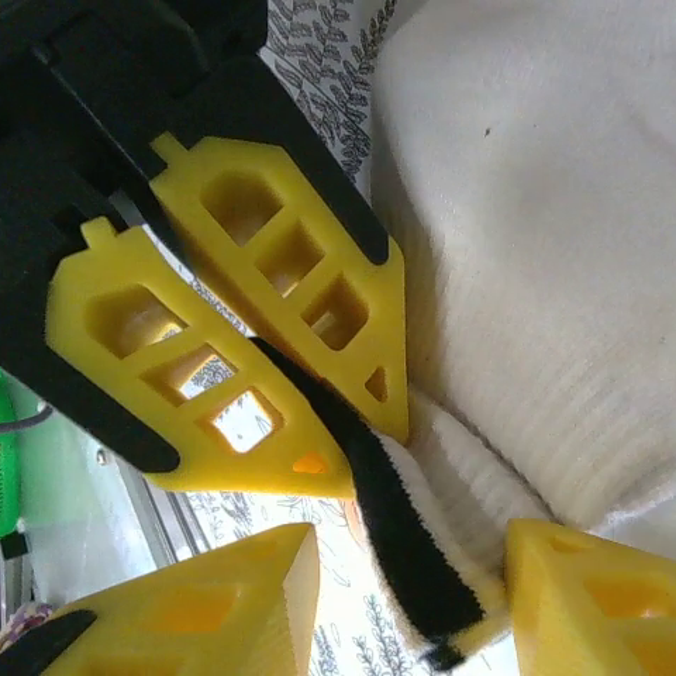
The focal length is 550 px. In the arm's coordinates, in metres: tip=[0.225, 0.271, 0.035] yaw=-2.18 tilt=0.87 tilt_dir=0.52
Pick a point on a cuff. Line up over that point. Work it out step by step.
Cuff: pixel (416, 551)
Spot straight below the gripper: (412, 547)
Gap right in the image ≈ 0.006 m
Gap up in the image ≈ 0.003 m
Image right, in the arm's axes = (cos(yaw), sin(yaw)) = (cos(-2.18), sin(-2.18)) = (-0.572, -0.820)
Image up, in the arm's axes = (-sin(yaw), cos(yaw)) = (0.820, -0.572)
Move = gap right × image right + gap up × image up = 0.006 × (-0.572, -0.820) + 0.003 × (0.820, -0.572) = (-0.001, -0.007) m
New position = tip + move = (0.225, 0.271) + (-0.001, -0.007) = (0.224, 0.264) m
Length of the move = √((-0.001)² + (-0.007)²) = 0.007 m
Lined up before the move (within 0.02 m)? 0.007 < 0.02, so yes
